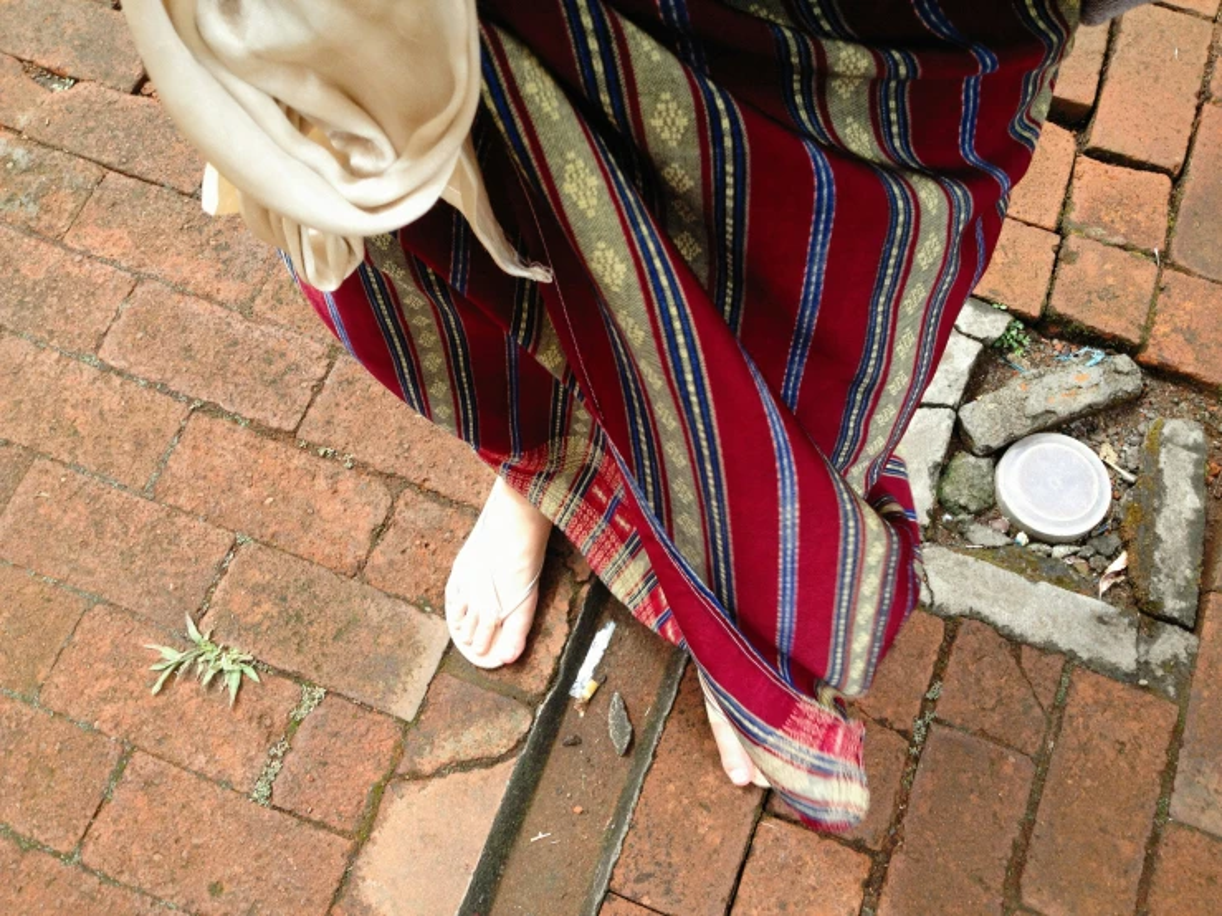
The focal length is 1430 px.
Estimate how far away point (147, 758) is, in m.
1.238
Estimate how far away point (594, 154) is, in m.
0.810
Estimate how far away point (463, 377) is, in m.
1.089
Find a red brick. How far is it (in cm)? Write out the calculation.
Position in the image: (176, 710)
Opposite edges: (60, 657), (275, 743)
Size in the image = √((275 − 60)² + (743 − 657)²) = 232 px
Physical size ≈ 20.3 cm
Depth = focal length × physical size / size in the image = 1430 × 20.3 / 232 = 125.1 cm
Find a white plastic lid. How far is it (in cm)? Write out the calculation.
Position in the image: (1052, 486)
Opposite edges: (999, 462), (1107, 515)
Size in the image = √((1107 − 999)² + (515 − 462)²) = 120 px
Physical size ≈ 11.0 cm
Depth = focal length × physical size / size in the image = 1430 × 11.0 / 120 = 131.1 cm
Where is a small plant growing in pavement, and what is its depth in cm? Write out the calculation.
Position in the image: (204, 662)
Opposite edges: (144, 647), (257, 672)
Size in the image = √((257 − 144)² + (672 − 647)²) = 116 px
Physical size ≈ 10.2 cm
Depth = focal length × physical size / size in the image = 1430 × 10.2 / 116 = 125.7 cm
